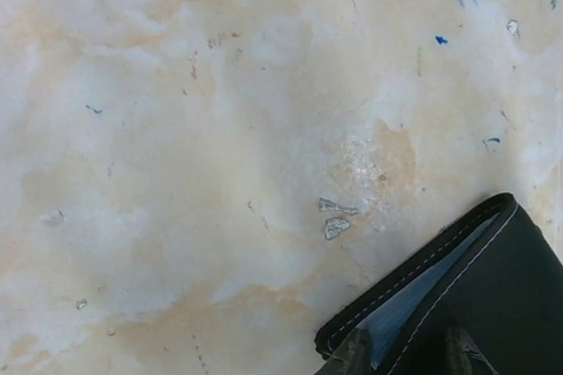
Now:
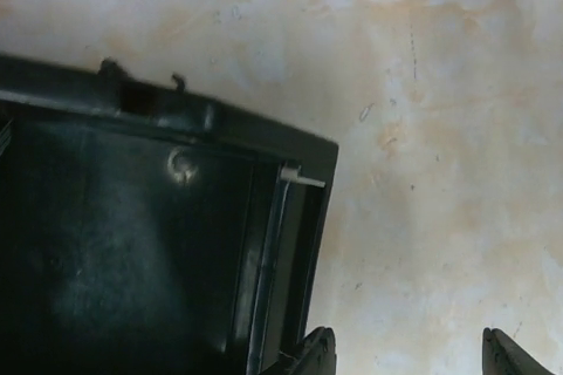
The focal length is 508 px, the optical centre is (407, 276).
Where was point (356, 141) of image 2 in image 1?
out of view
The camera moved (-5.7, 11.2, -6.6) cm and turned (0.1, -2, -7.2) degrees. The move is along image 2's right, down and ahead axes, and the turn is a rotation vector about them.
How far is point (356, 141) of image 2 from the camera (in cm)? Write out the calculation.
In image 1: out of view, so can't triangulate
Depth ≈ 20.8 cm
